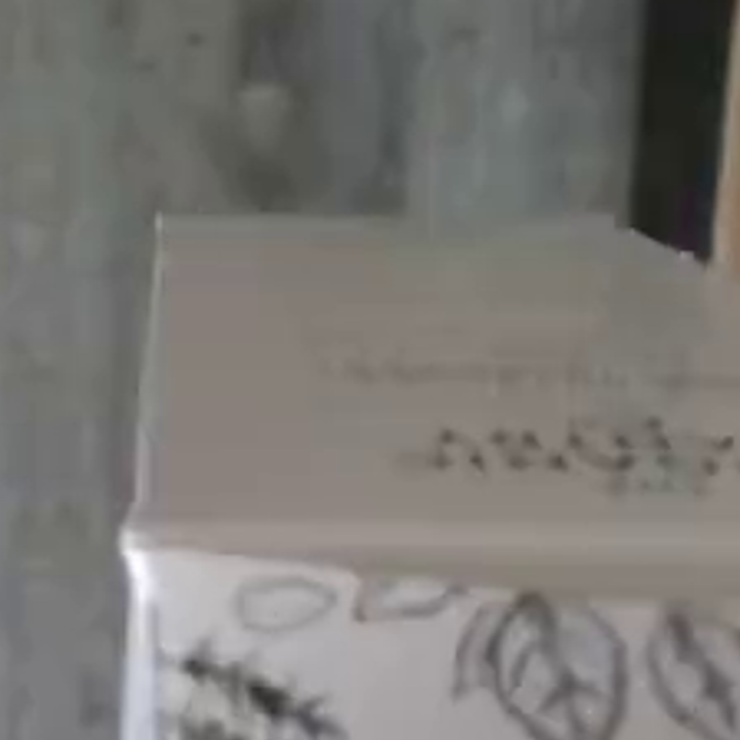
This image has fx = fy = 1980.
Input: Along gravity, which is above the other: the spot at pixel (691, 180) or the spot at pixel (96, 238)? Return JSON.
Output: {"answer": "spot at pixel (691, 180)"}
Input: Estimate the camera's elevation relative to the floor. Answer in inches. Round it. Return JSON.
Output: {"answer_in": 18}
